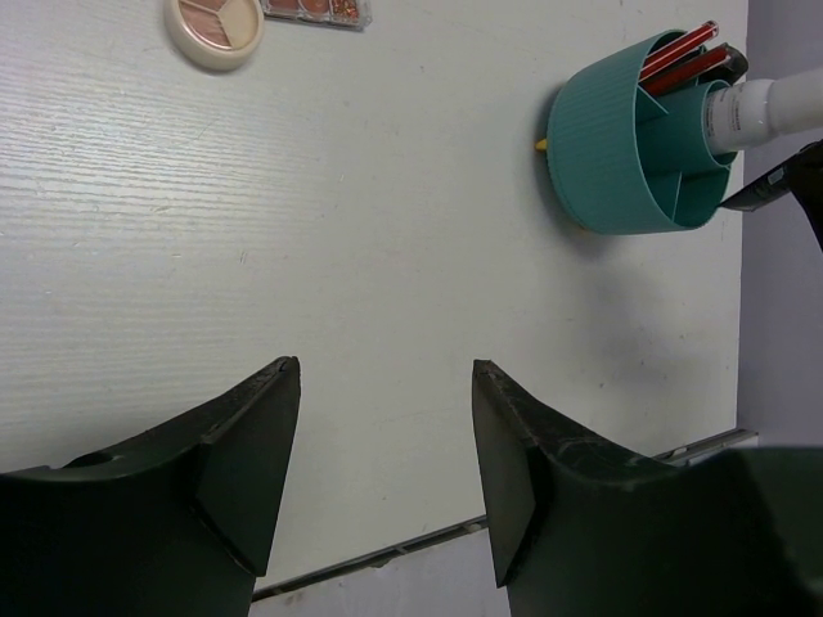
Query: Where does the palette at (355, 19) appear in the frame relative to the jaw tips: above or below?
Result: above
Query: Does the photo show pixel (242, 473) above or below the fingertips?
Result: below
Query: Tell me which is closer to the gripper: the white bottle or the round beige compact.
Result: round beige compact
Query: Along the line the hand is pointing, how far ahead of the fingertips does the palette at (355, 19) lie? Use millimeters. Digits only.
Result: 268
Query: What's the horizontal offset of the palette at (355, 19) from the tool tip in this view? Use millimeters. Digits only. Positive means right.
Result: -27
